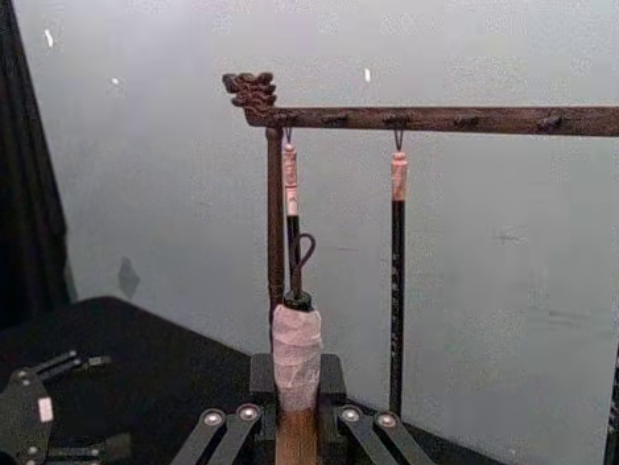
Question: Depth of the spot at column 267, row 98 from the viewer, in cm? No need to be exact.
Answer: roughly 37 centimeters

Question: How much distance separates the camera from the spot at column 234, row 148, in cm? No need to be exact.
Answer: roughly 62 centimeters

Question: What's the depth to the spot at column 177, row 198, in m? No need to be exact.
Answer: roughly 0.72 meters

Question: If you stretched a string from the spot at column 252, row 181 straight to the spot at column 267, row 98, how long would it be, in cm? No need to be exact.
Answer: roughly 26 centimeters

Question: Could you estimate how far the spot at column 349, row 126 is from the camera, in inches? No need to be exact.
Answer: roughly 13 inches

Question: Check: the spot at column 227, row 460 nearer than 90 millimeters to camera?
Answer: no

